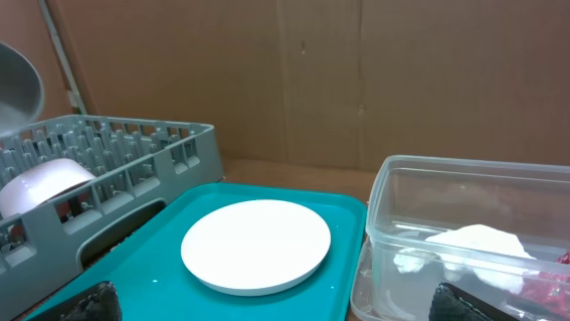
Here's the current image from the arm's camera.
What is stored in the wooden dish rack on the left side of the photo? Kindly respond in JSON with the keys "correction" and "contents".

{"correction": "The dish rack on the left appears to be grey plastic rather than wooden.", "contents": "a light-coloured bowl"}

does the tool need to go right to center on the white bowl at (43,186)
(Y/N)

N

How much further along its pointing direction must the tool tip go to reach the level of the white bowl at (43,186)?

about 27.8 cm

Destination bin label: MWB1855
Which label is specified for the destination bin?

The specified destination bin label is MWB1855.

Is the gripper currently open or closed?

The gripper is open.

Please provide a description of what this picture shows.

The picture shows a white plate on a teal tray, with a grey dish rack holding a bowl to the left and a clear plastic container holding white and reddish items to the right.

